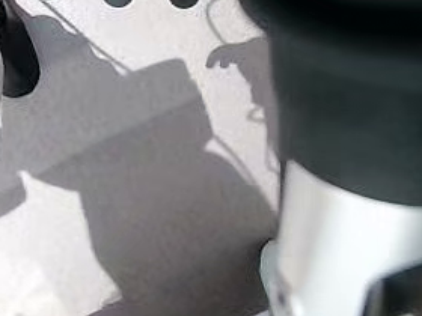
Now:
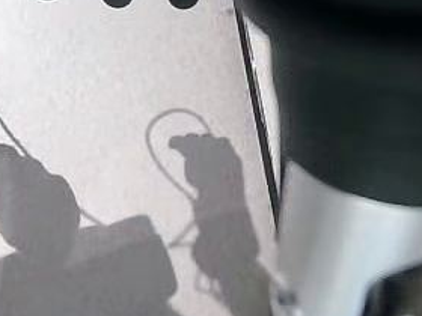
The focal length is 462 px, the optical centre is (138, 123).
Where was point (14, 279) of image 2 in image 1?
[79, 141]
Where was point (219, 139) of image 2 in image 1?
out of view
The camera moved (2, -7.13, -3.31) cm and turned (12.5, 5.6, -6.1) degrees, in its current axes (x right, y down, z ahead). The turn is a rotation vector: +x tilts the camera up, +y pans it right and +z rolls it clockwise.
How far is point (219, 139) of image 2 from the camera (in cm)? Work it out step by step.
Same point in image 1: out of view, so can't triangulate
Depth by eye ≈ 76.0 cm
